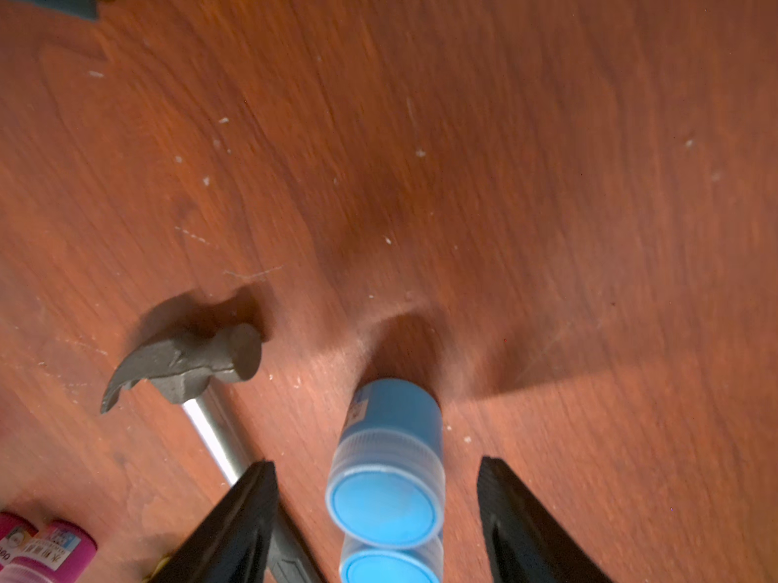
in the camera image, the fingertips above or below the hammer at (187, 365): below
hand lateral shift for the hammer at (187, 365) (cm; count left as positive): 6.0
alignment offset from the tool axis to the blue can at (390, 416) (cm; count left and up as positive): -0.3, 1.5
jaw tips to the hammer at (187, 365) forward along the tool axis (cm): 1.9
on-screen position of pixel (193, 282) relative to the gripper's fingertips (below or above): above
